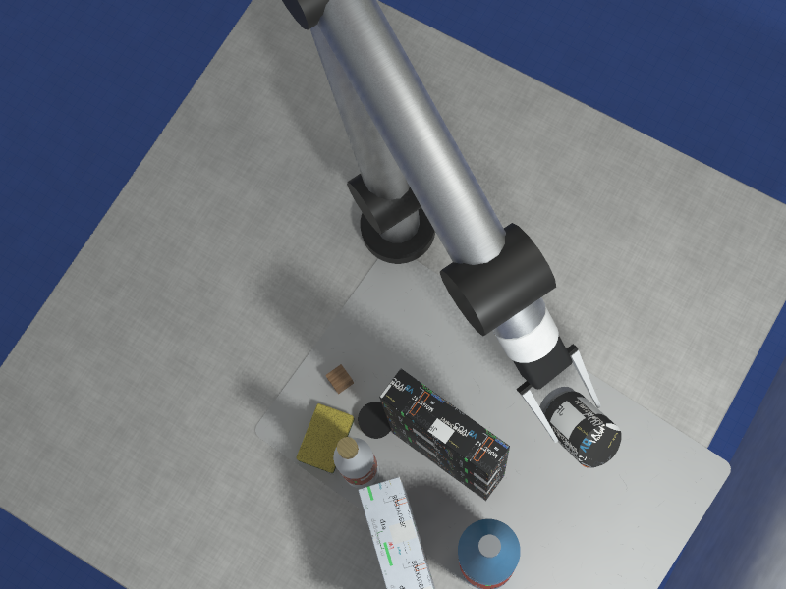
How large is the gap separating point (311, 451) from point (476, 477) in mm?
320

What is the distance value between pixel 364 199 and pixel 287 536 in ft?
1.837

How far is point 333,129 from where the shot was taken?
2.146 metres

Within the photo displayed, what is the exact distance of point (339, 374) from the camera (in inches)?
78.09

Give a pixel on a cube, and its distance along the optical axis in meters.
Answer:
(339,379), 1.981 meters

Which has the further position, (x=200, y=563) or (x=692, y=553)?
(x=692, y=553)

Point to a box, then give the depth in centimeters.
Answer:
[444, 434], 167.4 centimeters

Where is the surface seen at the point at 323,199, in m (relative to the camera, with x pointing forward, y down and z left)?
(2.109, -0.166, 0.121)

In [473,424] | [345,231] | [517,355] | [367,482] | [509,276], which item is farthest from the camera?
[345,231]

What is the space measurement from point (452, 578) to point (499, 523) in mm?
261

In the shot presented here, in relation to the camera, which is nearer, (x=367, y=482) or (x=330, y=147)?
(x=367, y=482)

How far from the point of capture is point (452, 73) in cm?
216.2

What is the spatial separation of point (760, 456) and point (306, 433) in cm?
84.6

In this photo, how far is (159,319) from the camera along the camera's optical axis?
6.776 ft

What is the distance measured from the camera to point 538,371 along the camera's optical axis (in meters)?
1.561

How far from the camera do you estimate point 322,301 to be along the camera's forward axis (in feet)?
6.746

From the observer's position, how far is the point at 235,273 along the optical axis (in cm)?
208.0

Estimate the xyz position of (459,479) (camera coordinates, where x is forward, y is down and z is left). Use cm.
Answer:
(192.5, 29.6, -10.6)

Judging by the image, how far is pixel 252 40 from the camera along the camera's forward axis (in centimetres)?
220.6
